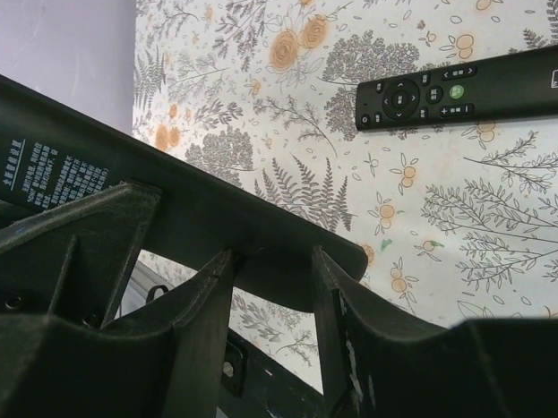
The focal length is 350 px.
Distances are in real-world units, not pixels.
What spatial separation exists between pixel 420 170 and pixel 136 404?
25.8 cm

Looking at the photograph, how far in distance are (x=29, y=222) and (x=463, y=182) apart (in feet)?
0.828

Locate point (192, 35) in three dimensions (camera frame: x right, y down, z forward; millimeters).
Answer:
(-119, -238, 481)

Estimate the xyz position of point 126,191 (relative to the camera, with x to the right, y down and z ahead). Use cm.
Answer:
(-5.3, -0.6, 12.2)

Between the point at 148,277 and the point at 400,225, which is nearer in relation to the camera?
the point at 400,225

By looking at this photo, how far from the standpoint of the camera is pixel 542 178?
8.44 inches

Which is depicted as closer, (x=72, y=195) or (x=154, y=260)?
(x=72, y=195)

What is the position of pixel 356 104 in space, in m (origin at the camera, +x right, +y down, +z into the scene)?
(0.063, -0.086, 0.289)

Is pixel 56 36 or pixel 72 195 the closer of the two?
pixel 72 195

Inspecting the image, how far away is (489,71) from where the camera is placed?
0.220 m

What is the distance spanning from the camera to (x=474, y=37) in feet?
0.779

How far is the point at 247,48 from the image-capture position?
1.315 ft

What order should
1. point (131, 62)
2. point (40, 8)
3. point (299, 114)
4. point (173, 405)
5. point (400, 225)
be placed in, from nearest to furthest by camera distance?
point (173, 405), point (400, 225), point (299, 114), point (40, 8), point (131, 62)

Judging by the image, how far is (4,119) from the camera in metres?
0.108

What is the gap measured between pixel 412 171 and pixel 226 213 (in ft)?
0.603

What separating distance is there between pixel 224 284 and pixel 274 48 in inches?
12.61

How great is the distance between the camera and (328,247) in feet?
0.523

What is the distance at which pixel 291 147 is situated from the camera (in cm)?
36.1

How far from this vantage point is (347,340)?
0.076 meters

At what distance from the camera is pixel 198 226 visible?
14.2 cm

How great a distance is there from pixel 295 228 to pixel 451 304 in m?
0.170

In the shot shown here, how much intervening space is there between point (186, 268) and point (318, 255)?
1.390 feet

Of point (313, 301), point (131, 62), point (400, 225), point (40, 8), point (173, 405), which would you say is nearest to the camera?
point (173, 405)
